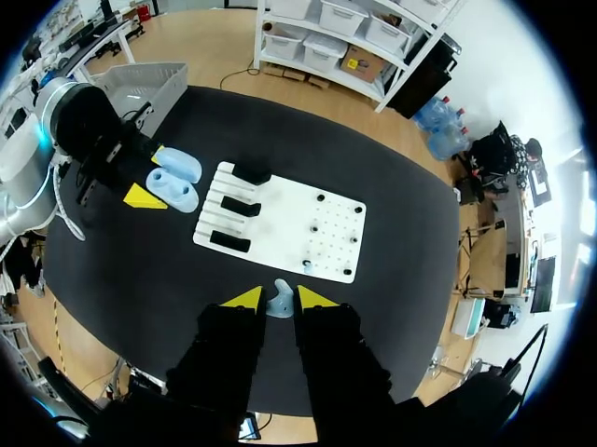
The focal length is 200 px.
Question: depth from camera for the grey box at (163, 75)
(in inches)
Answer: Approx. 13.2 inches

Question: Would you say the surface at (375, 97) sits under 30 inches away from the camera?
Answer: No

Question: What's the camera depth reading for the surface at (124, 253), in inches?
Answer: Approx. 11.2 inches

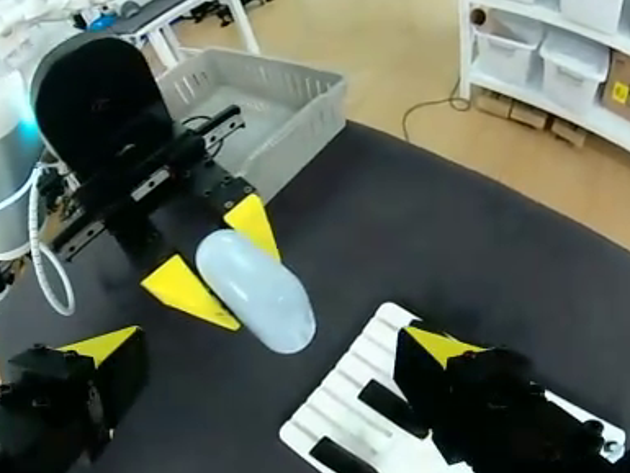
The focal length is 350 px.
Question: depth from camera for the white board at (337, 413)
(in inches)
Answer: Approx. 10.5 inches

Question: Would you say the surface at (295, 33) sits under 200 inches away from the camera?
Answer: Yes

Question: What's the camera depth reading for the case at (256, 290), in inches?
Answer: Approx. 4.6 inches

